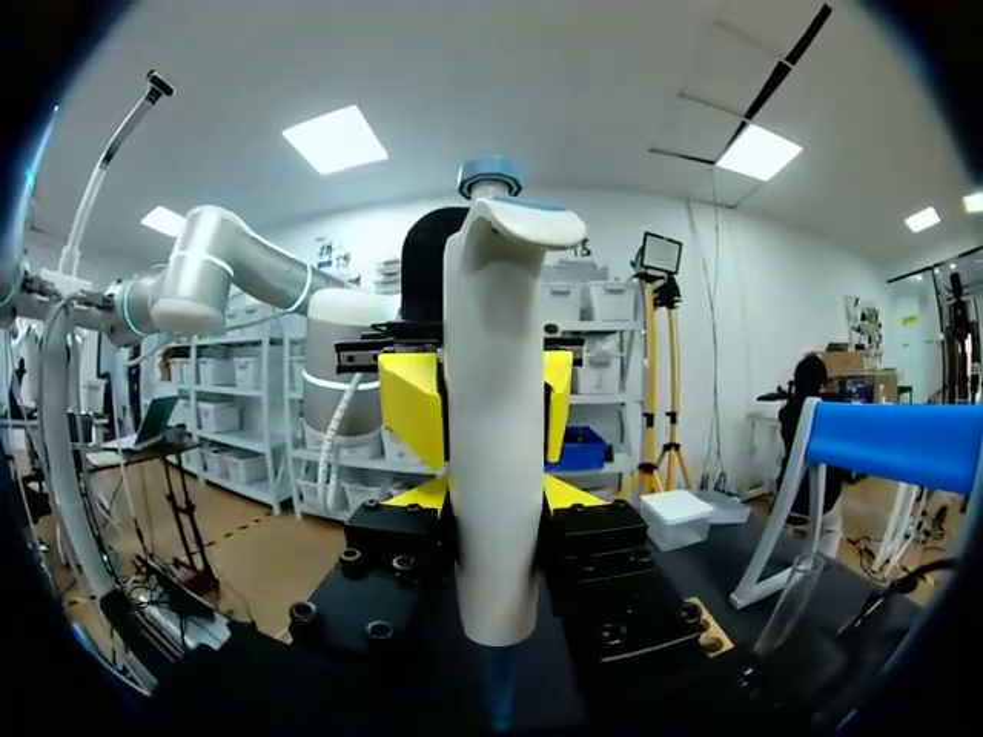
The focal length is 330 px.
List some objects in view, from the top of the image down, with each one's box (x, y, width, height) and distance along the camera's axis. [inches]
- yellow tripod: [617, 276, 76, 221]; 63.0 in
- white storage bin: [585, 283, 52, 38]; 71.0 in
- white storage bin: [541, 283, 41, 39]; 73.4 in
- white storage bin: [574, 353, 48, 42]; 69.2 in
- white storage bin: [232, 356, 29, 34]; 75.3 in
- white storage bin: [289, 356, 15, 37]; 75.8 in
- blue plastic bin: [545, 425, 62, 46]; 66.7 in
- white storage bin: [381, 427, 41, 40]; 72.1 in
- white metal shelf: [195, 430, 88, 23]; 78.7 in
- white storage bin: [226, 450, 41, 34]; 79.1 in
- white storage bin: [339, 481, 43, 30]; 72.9 in
- white storage bin: [640, 490, 73, 61]; 17.1 in
- white storage bin: [696, 490, 54, 35]; 18.4 in

